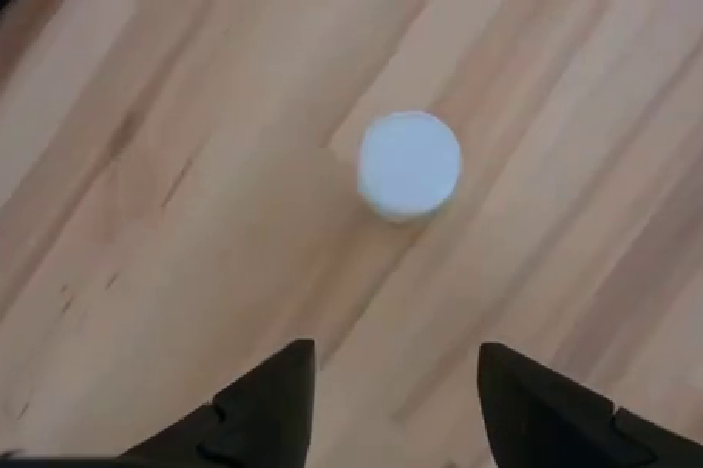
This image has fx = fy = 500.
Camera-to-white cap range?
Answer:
5.0 in
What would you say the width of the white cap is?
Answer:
1.0 in
